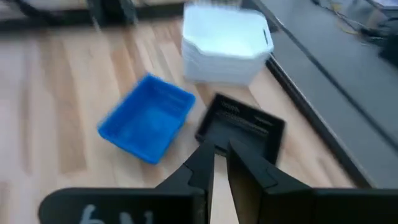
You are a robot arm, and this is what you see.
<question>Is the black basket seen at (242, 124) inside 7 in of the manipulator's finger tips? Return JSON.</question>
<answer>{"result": false}</answer>
